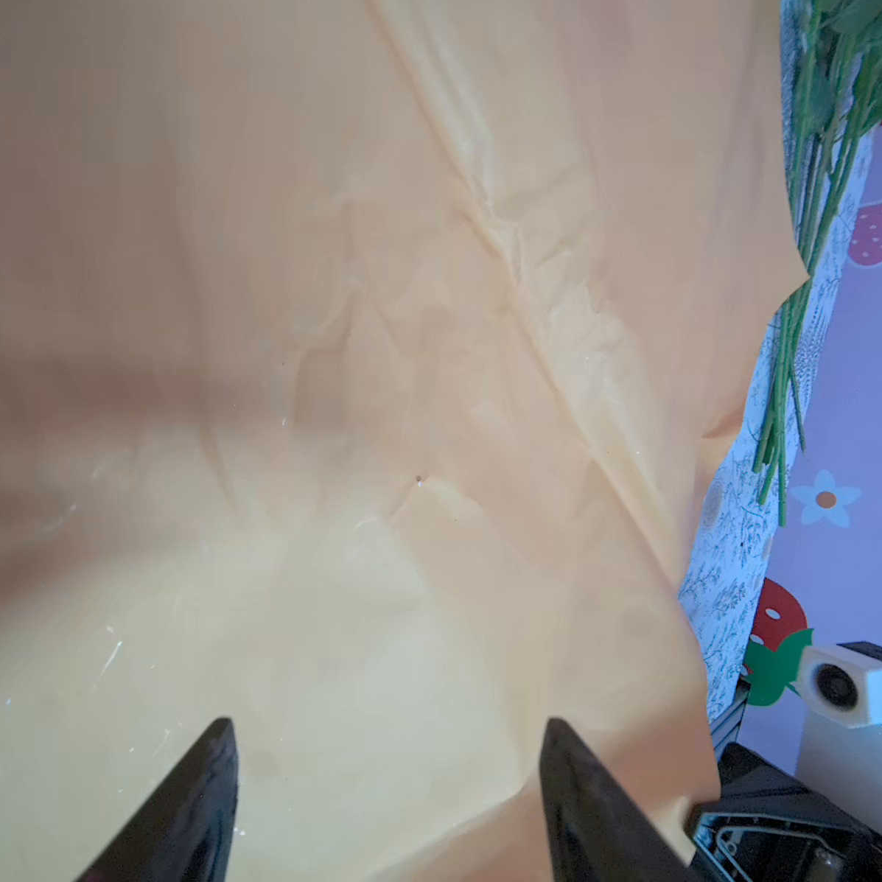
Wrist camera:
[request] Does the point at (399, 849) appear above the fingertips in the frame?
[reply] No.
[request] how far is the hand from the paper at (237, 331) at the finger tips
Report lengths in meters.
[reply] 0.095 m.
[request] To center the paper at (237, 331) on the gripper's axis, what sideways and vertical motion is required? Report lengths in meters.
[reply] Left: 0.038 m, then up: 0.059 m.
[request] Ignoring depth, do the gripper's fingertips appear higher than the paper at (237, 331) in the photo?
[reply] No.
